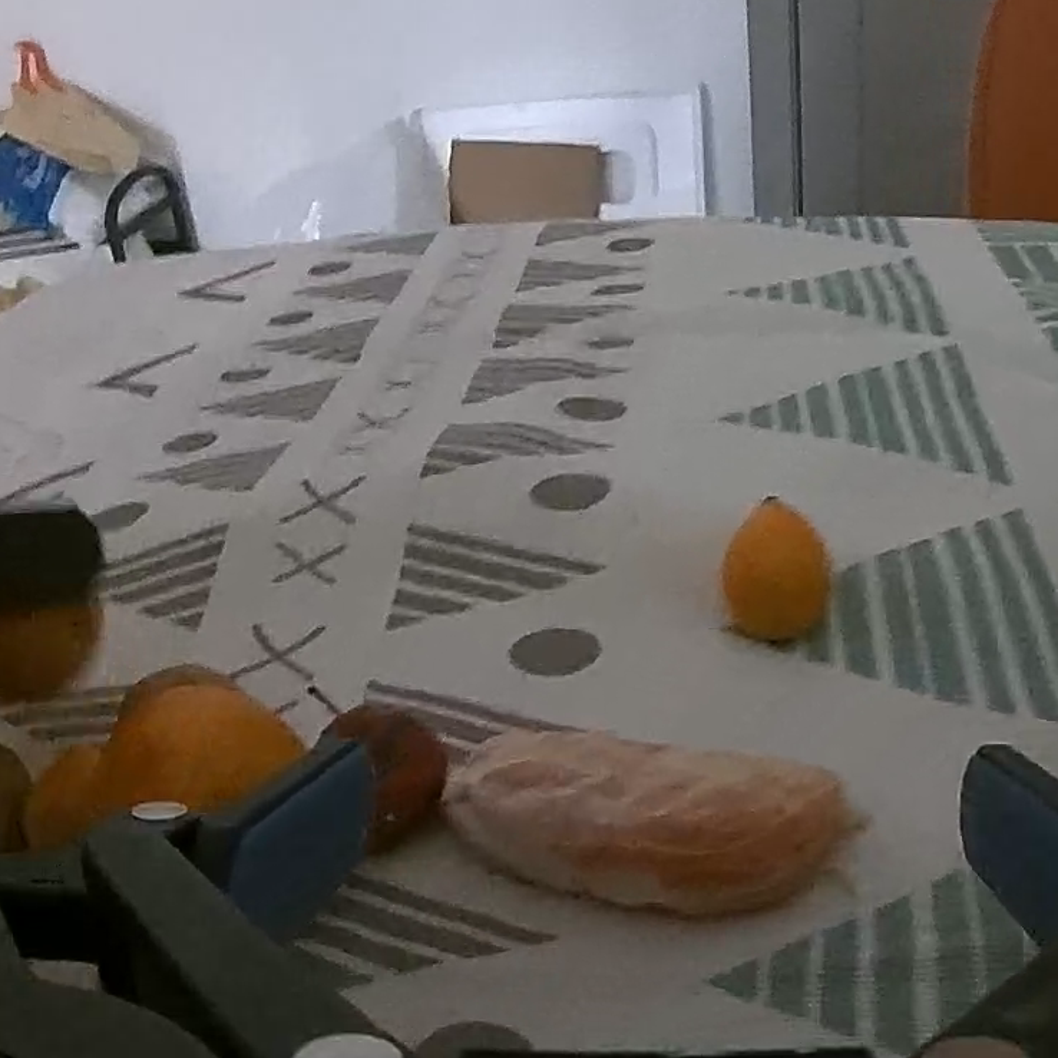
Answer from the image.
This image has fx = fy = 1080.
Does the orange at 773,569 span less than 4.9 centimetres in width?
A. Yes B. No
A.
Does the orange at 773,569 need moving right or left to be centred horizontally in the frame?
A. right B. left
B.
